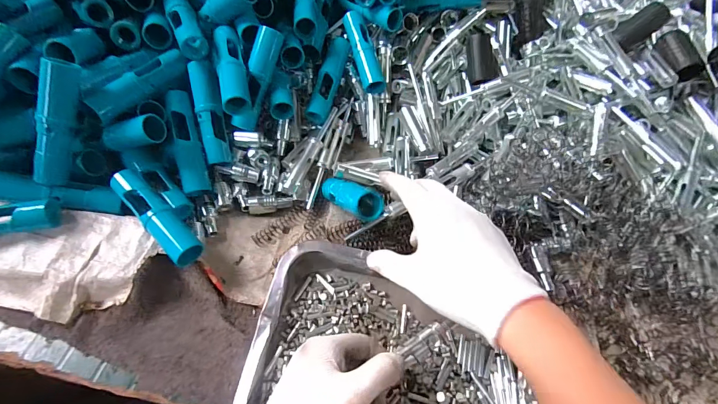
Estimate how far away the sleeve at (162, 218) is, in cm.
36.4
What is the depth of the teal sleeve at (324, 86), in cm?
48.5
